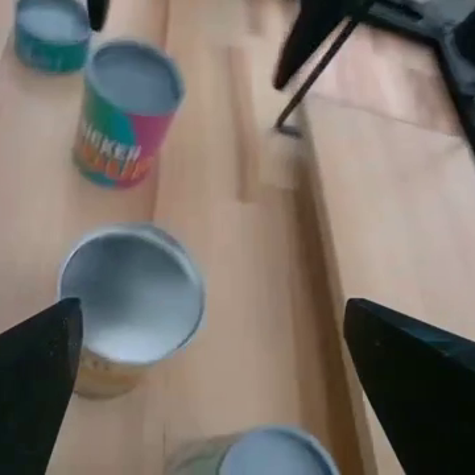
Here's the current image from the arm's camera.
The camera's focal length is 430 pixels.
Question: Is the blue-grey-topped can at (53, 32)'s pixel x-coordinate less than half the image width?
1. no 2. yes
Answer: 2.

Question: After a 90-degree counterclockwise rotation of the image, is the chicken soup can at (132, 83) positioned below or above the blue-grey-topped can at (53, 32)?
1. below 2. above
Answer: 2.

